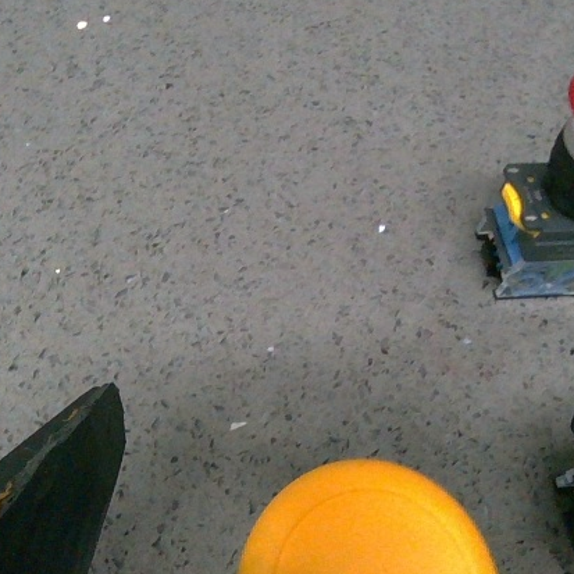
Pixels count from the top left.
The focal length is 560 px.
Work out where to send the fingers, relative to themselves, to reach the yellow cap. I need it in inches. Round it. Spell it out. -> Right: zero inches, down: zero inches and back: one inch.
